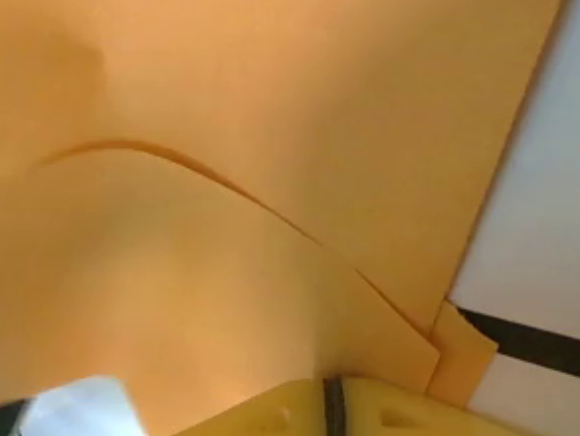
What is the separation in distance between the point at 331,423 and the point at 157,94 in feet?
0.147

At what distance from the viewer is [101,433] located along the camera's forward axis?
6.58 inches

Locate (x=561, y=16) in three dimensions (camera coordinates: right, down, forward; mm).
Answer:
(21, -15, 58)

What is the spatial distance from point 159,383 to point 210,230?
3.5cm

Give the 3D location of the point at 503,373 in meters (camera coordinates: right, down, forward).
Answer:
(0.021, 0.015, 0.077)

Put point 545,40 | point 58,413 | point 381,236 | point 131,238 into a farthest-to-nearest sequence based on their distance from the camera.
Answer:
point 58,413 → point 131,238 → point 381,236 → point 545,40

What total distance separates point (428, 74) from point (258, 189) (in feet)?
0.094

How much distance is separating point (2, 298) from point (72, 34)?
0.048 m

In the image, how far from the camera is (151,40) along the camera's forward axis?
0.093 meters

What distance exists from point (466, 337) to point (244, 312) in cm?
3.4

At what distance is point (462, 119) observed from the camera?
0.071m

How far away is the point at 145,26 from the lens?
9.3 cm

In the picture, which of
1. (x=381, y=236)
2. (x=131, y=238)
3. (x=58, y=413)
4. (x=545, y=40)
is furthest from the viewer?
(x=58, y=413)

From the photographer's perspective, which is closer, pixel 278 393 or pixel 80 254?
pixel 278 393

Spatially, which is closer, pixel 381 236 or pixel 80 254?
pixel 381 236

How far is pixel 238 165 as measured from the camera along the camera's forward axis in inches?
3.68

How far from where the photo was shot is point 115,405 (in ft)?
0.509

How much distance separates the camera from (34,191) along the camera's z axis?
11.7 centimetres

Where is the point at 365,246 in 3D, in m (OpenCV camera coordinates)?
(0.008, 0.003, 0.086)

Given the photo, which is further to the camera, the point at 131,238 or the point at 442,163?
the point at 131,238

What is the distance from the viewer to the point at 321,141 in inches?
3.30

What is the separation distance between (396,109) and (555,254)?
21mm

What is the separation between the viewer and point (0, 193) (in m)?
0.120
